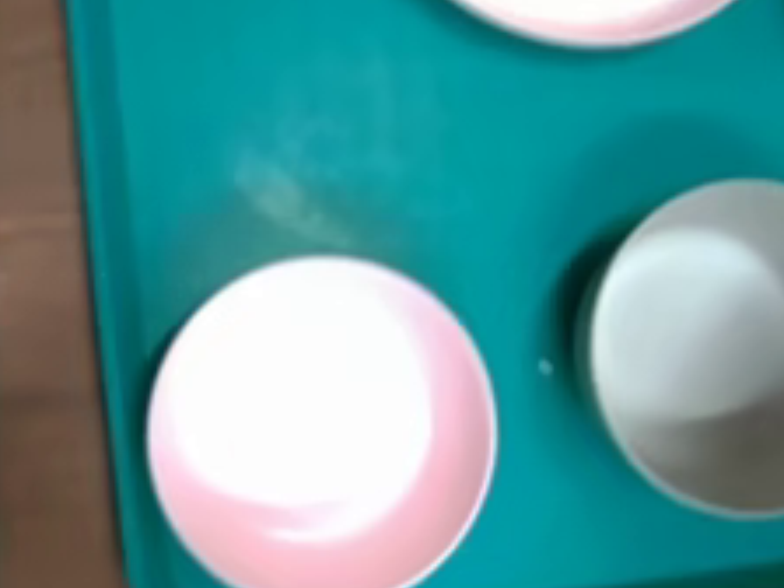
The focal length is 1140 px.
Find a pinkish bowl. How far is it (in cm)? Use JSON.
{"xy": [323, 418], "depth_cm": 43.4}
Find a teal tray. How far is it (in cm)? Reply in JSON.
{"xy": [316, 113], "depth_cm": 44.2}
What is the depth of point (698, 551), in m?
0.45
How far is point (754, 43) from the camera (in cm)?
46.0
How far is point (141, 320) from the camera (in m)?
0.43
